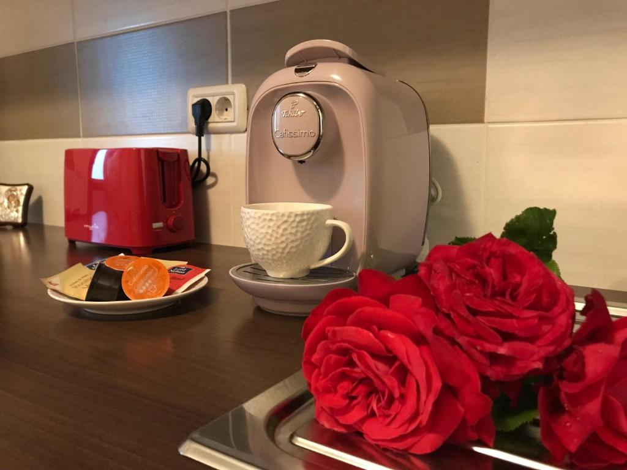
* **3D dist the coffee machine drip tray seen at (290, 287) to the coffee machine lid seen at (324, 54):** 258 mm
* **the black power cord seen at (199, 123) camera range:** 1205 mm
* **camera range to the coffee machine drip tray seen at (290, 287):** 779 mm
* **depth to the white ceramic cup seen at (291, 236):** 779 mm
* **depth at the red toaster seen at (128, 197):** 1123 mm
